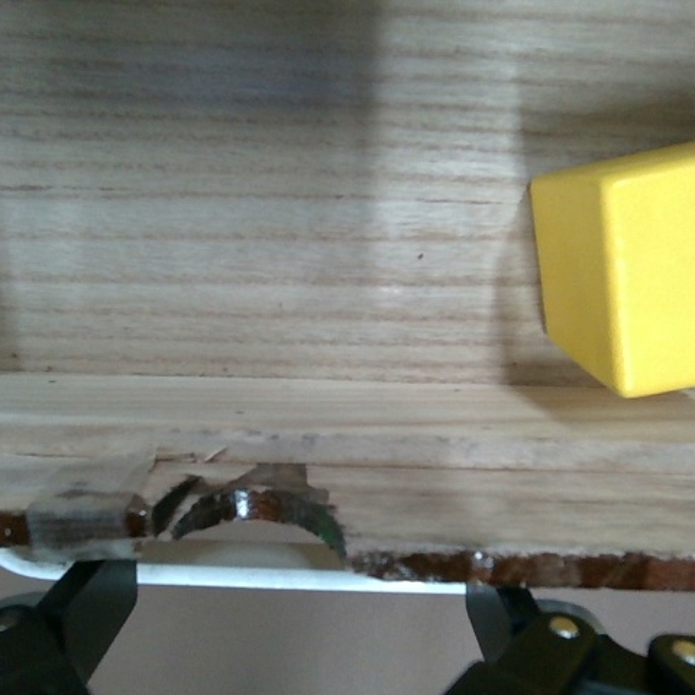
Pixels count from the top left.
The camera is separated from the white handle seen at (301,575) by 16 cm.
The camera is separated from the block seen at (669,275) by 11 cm.
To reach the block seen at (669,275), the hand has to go right.
